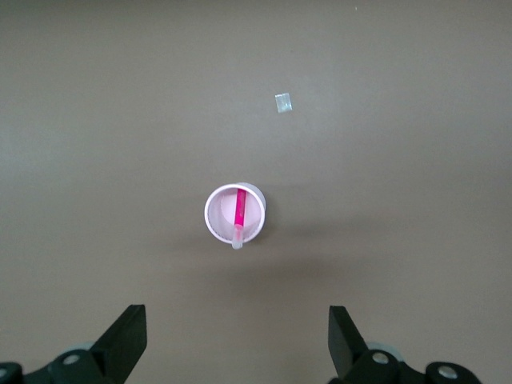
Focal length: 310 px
In the tool frame, what is the left/right and up/down move toward the small pale scrap @ column 284, row 102? Round it.
Right: 0.05 m, up: 0.19 m
Give the along-axis distance from the fingertip plane to the small pale scrap @ column 284, row 102. Round it.
0.38 m
